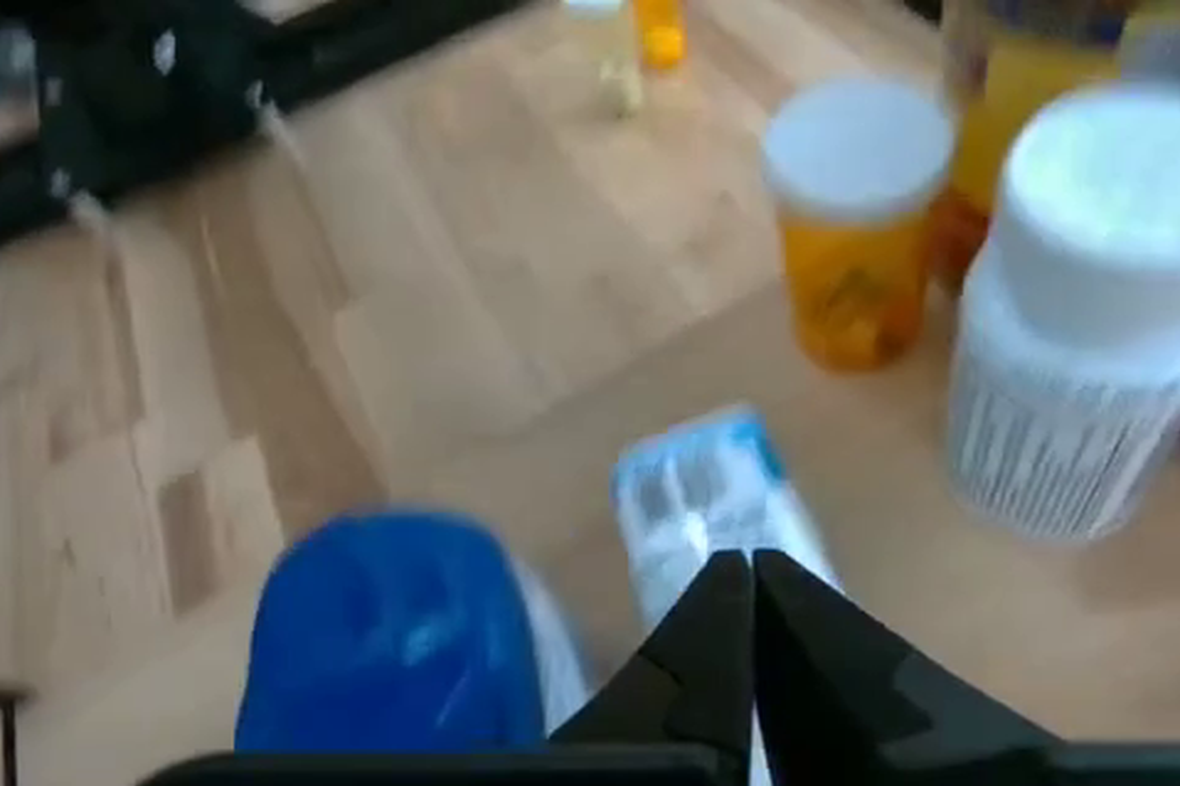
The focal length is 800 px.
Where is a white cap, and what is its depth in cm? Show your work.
Pixel: (856, 146)
Edge pixels: (764, 150), (952, 150)
Apparent span = 952 − 764 = 188 px
Physical span ≈ 4.3 cm
Distance from the camera = focal length × physical span / apparent span = 800 × 4.3 / 188 = 18.3 cm
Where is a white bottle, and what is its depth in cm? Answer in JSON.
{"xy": [1146, 173], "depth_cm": 13.0}
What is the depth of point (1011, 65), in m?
0.17
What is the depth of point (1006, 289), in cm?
14.8
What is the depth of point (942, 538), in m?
0.20
